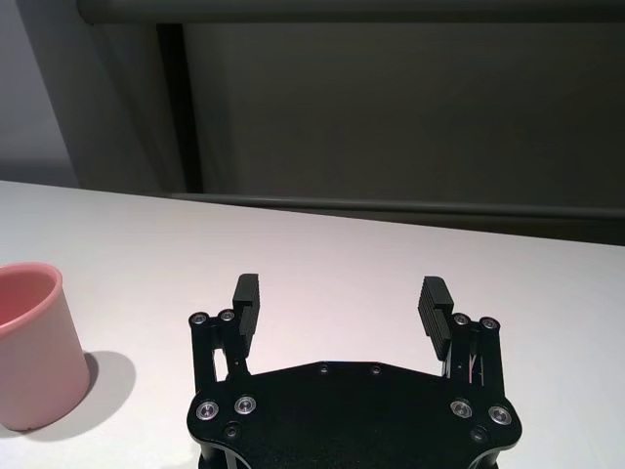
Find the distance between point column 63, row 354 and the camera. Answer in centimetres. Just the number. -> 23
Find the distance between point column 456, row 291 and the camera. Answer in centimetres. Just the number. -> 35
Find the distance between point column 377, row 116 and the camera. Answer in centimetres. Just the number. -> 86
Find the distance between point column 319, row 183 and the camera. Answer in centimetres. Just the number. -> 96
